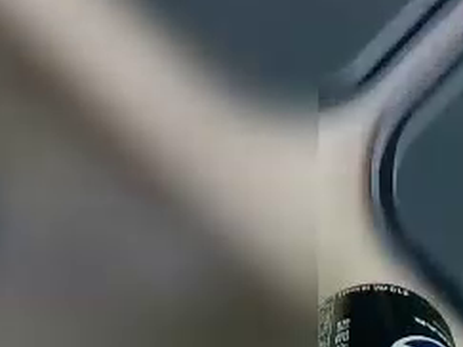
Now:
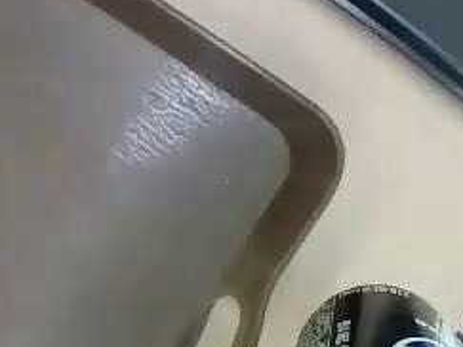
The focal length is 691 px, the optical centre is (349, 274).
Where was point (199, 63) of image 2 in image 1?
out of view
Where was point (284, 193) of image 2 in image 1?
out of view
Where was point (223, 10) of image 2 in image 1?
hidden
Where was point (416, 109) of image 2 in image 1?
out of view
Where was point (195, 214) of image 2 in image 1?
out of view
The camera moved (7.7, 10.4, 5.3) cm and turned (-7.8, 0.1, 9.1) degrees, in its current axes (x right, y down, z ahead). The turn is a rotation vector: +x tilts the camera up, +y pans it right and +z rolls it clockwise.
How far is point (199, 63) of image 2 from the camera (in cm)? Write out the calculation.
Same point in image 1: out of view, so can't triangulate
Depth ≈ 31.5 cm
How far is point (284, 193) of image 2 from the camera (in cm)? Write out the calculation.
Same point in image 1: out of view, so can't triangulate
Depth ≈ 34.0 cm
